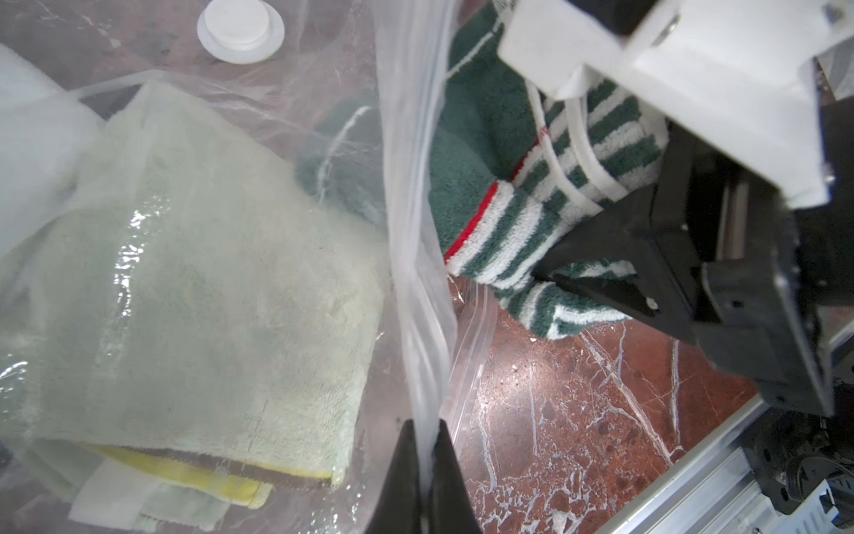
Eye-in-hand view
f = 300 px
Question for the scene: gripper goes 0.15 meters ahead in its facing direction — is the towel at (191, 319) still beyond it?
no
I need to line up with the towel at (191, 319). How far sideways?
left 0.117 meters
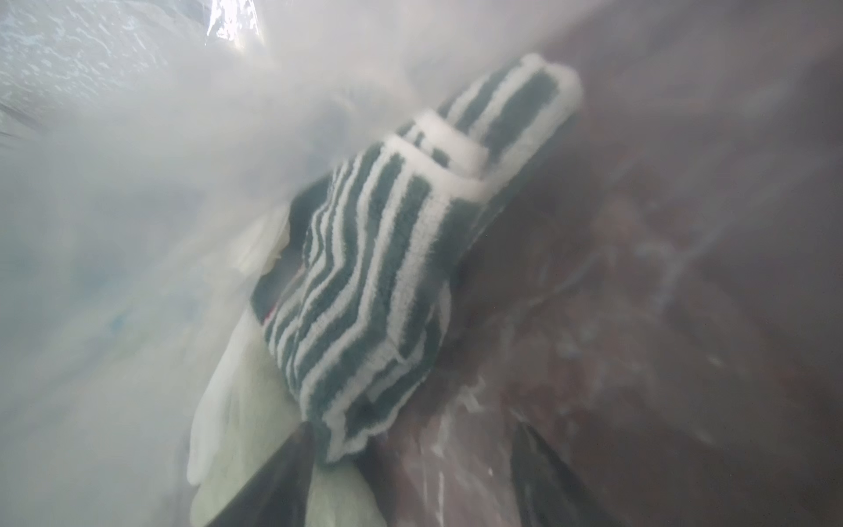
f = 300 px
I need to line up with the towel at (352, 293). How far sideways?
left 0.025 meters
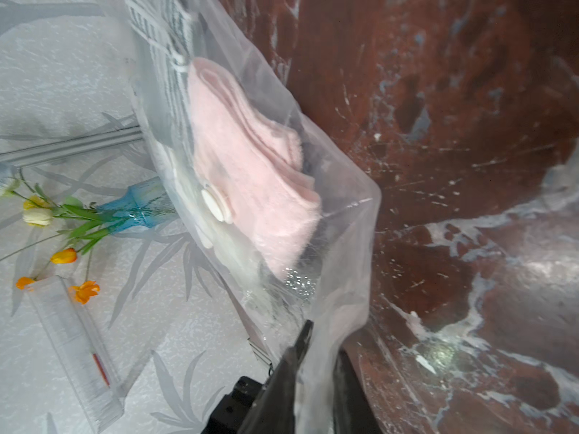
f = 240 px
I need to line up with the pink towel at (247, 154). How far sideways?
left 0.058 meters
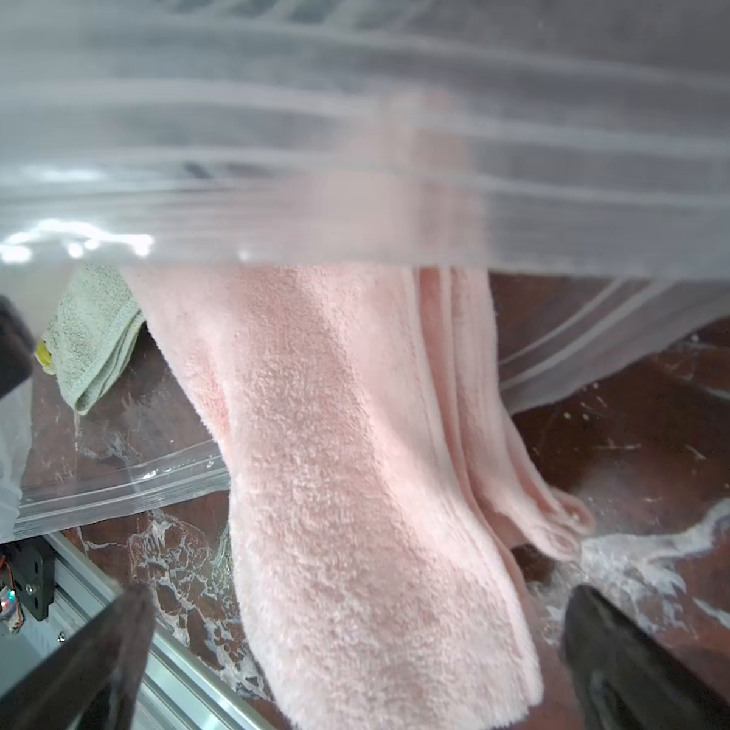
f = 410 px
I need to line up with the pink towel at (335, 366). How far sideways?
left 0.010 meters
